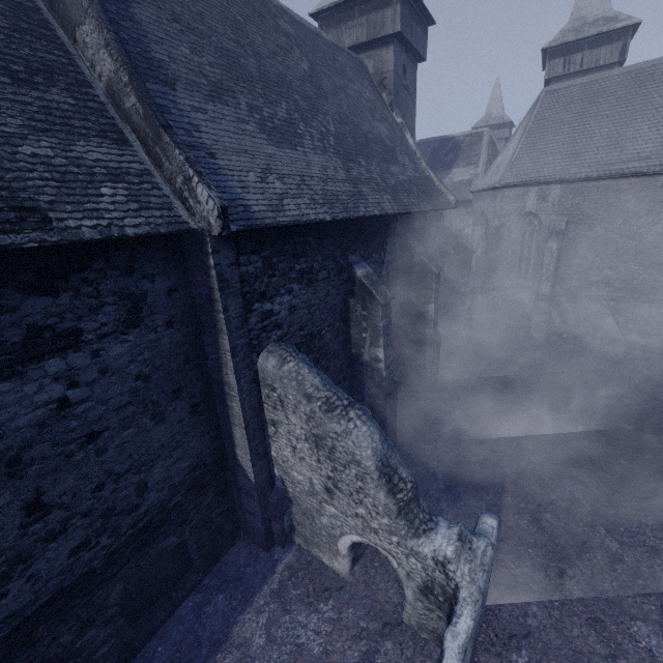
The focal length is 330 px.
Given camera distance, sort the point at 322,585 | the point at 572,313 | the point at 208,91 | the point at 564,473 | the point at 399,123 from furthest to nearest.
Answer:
the point at 572,313 → the point at 399,123 → the point at 564,473 → the point at 322,585 → the point at 208,91

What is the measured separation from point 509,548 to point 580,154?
1687 centimetres

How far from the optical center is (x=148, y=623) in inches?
242

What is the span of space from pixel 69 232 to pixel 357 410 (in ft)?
15.4

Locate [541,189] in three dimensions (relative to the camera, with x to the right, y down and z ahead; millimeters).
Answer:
(10120, -6872, 15992)

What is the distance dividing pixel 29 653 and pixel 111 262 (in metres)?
5.30

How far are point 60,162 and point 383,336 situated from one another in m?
7.07

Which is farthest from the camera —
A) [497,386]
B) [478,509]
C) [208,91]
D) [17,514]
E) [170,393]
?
[497,386]

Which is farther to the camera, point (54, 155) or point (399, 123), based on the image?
point (399, 123)

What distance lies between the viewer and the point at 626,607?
5.99 m

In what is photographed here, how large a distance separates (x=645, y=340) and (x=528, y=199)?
8.36 meters

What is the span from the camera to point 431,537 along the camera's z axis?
543 centimetres

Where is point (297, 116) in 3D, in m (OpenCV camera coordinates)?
(-0.86, -5.48, 8.45)

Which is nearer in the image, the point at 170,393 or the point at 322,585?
the point at 170,393

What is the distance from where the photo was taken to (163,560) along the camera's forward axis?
21.3ft

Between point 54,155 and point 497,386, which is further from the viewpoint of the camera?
point 497,386

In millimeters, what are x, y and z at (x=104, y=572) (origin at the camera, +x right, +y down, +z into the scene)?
(-3505, 3712, 5109)

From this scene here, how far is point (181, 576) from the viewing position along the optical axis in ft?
22.7

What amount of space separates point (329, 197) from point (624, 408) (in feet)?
40.2

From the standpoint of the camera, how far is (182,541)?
6.82 m

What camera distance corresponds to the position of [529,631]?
576 centimetres

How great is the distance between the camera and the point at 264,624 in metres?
6.14

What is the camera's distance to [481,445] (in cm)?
1020
